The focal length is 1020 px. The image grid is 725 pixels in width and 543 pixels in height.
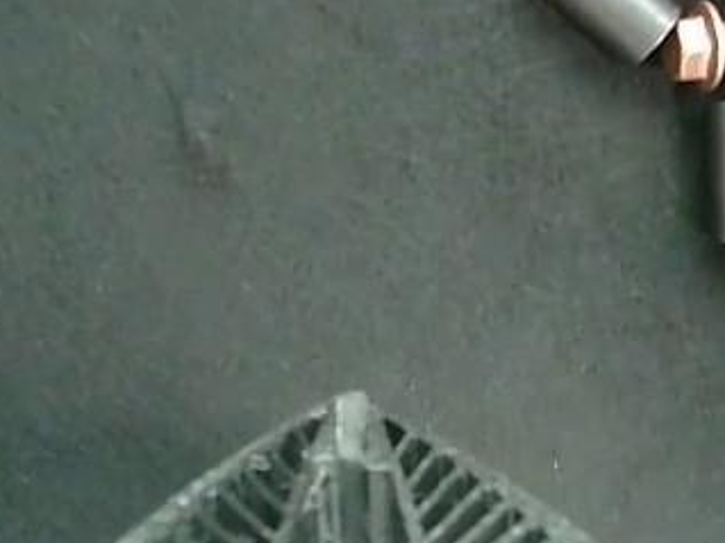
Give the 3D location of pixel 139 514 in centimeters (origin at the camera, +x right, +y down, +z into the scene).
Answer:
(-5.4, 6.0, 25.8)

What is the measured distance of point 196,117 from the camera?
250mm

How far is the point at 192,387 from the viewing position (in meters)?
0.255

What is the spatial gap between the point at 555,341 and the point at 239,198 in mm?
84

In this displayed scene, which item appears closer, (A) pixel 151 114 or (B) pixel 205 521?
(B) pixel 205 521

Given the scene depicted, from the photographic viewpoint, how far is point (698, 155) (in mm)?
242

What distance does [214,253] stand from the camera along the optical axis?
0.252 m

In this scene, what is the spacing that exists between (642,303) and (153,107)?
0.413ft

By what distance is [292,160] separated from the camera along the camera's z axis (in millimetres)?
249

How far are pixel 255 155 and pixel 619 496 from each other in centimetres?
12.2

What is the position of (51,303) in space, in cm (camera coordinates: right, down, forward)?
(-7.4, 0.8, 25.6)

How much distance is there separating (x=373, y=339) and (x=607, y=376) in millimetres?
58

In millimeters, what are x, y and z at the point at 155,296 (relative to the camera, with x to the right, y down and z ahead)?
(-49, 6, 254)

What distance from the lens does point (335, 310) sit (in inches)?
9.88

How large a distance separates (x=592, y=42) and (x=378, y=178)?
6.0cm

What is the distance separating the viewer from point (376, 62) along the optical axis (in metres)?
0.246

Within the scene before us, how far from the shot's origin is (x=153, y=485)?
0.257 m

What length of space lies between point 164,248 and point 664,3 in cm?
13.0

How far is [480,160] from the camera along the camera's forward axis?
0.807ft

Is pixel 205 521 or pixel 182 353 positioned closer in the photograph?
pixel 205 521

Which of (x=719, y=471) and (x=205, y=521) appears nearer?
(x=205, y=521)
